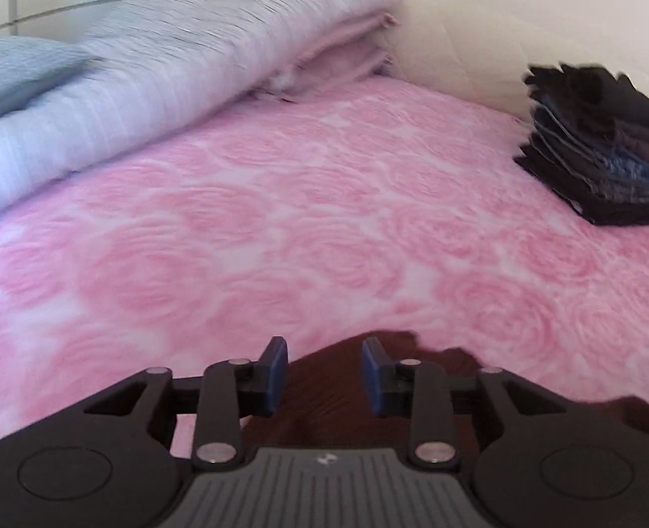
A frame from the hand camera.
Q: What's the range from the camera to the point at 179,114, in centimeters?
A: approximately 48.9 centimeters
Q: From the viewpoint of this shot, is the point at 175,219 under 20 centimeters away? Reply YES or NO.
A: NO
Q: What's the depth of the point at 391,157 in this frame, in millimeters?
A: approximately 507 millimeters
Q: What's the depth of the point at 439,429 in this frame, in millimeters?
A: approximately 68 millimeters
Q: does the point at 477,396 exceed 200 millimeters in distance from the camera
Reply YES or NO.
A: NO
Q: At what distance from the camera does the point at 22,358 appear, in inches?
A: approximately 8.2 inches
